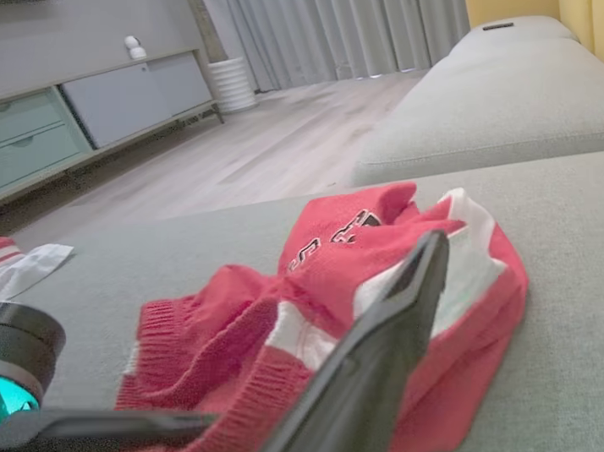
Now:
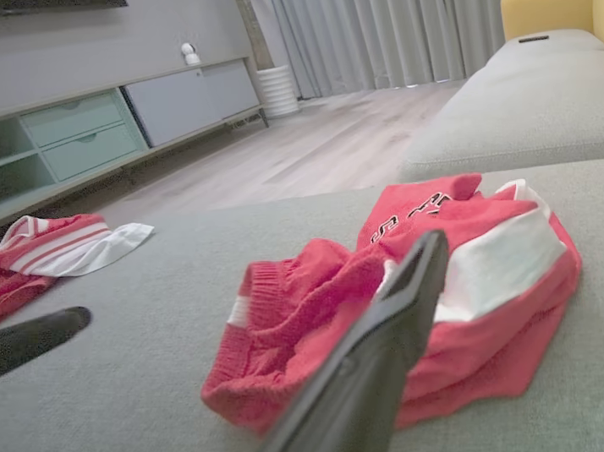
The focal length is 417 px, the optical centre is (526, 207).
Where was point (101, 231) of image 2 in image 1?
[11, 255]
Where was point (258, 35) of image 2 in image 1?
[208, 26]
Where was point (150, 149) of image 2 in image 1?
[94, 150]
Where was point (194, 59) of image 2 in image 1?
[139, 53]
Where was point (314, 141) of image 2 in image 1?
[272, 137]
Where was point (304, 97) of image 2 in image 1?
[262, 90]
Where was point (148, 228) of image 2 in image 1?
[66, 249]
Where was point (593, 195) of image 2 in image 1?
[548, 200]
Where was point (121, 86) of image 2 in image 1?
[58, 85]
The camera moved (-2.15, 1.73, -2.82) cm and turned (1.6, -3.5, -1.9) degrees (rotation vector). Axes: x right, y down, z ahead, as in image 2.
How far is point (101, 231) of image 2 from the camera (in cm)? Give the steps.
Same point in image 1: (11, 255)
Lens distortion: too large to triangulate
Depth by eye ≈ 45.3 cm
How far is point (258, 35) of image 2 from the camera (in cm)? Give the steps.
Same point in image 1: (208, 26)
Lens distortion: too large to triangulate
Depth by eye ≈ 318.1 cm
